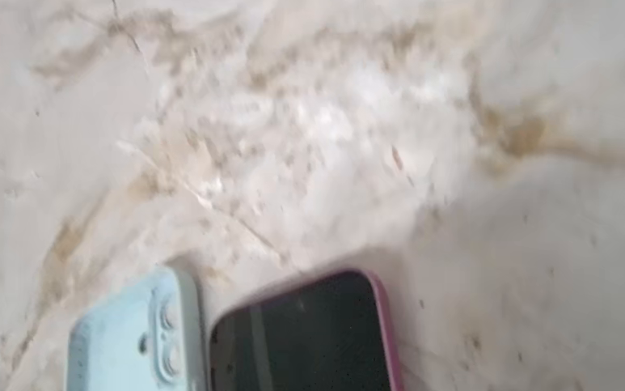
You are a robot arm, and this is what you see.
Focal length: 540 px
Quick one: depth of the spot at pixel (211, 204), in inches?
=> 9.3in
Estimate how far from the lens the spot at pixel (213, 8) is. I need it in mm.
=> 282mm
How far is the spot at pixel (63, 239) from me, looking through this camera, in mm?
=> 291mm
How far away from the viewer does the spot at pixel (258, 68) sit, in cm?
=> 24.7cm
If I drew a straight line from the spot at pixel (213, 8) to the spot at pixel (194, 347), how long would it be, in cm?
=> 16.0cm
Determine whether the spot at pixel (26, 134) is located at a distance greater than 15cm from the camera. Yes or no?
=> Yes
